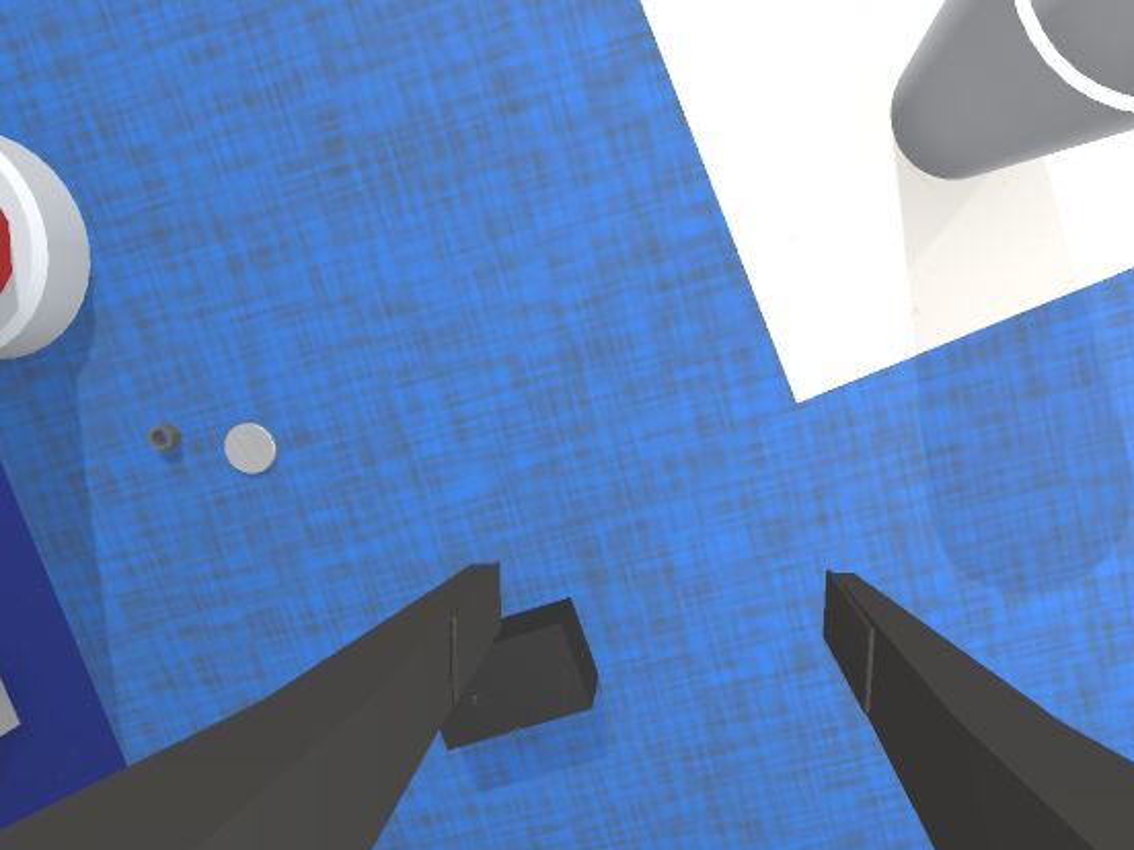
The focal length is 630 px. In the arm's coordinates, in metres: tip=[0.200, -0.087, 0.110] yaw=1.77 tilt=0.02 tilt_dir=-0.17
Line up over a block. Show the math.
Block: pixel (526, 676)
Spot straight below the gripper: (667, 473)
Offset right in the picture ≈ -0.052 m
Offset up in the picture ≈ -0.077 m
Picture right, in the arm's axes = (cos(yaw), sin(yaw)) = (cos(1.77), sin(1.77)) = (-0.198, 0.980)
Picture up, in the arm's axes = (-sin(yaw), cos(yaw)) = (-0.980, -0.198)
Move = offset right * picture right + offset up * picture up = -0.052 * (-0.198, 0.980) + (-0.077) * (-0.980, -0.198) = (0.086, -0.036) m
Goal = tip + move = (0.200, -0.087) + (0.086, -0.036) = (0.286, -0.123) m
Distance to move = sqrt(0.086^2 + (-0.036)^2) = 0.093 m
Already lined up (within 0.02 m)? 0.093 >= 0.02, so no
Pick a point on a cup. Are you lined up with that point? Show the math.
Cup: pixel (1108, 29)
Spot straight below the gripper: (667, 473)
Offset right in the picture ≈ 0.130 m
Offset up in the picture ≈ 0.151 m
Picture right, in the arm's axes = (cos(yaw), sin(yaw)) = (cos(1.77), sin(1.77)) = (-0.198, 0.980)
Picture up, in the arm's axes = (-sin(yaw), cos(yaw)) = (-0.980, -0.198)
Move = offset right * picture right + offset up * picture up = 0.130 * (-0.198, 0.980) + 0.151 * (-0.980, -0.198) = (-0.174, 0.098) m
Goal = tip + move = (0.200, -0.087) + (-0.174, 0.098) = (0.026, 0.011) m
Distance to move = sqrt((-0.174)^2 + 0.098^2) = 0.200 m
Lined up (within 0.02 m)? 0.200 >= 0.02, so no
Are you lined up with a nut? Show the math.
Nut: pixel (159, 440)
Spot straight below the gripper: (667, 473)
Offset right in the picture ≈ -0.209 m
Offset up in the picture ≈ 0.009 m
Picture right, in the arm's axes = (cos(yaw), sin(yaw)) = (cos(1.77), sin(1.77)) = (-0.198, 0.980)
Picture up, in the arm's axes = (-sin(yaw), cos(yaw)) = (-0.980, -0.198)
Move = offset right * picture right + offset up * picture up = -0.209 * (-0.198, 0.980) + 0.009 * (-0.980, -0.198) = (0.033, -0.207) m
Goal = tip + move = (0.200, -0.087) + (0.033, -0.207) = (0.233, -0.294) m
Distance to move = sqrt(0.033^2 + (-0.207)^2) = 0.210 m
Lined up (within 0.02 m)? 0.210 >= 0.02, so no
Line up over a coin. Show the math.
Coin: pixel (249, 448)
Spot straight below the gripper: (667, 473)
Offset right in the picture ≈ -0.172 m
Offset up in the picture ≈ 0.006 m
Picture right, in the arm's axes = (cos(yaw), sin(yaw)) = (cos(1.77), sin(1.77)) = (-0.198, 0.980)
Picture up, in the arm's axes = (-sin(yaw), cos(yaw)) = (-0.980, -0.198)
Move = offset right * picture right + offset up * picture up = -0.172 * (-0.198, 0.980) + 0.006 * (-0.980, -0.198) = (0.028, -0.170) m
Goal = tip + move = (0.200, -0.087) + (0.028, -0.170) = (0.228, -0.257) m
Distance to move = sqrt(0.028^2 + (-0.170)^2) = 0.172 m
Already lined up (within 0.02 m)? 0.172 >= 0.02, so no
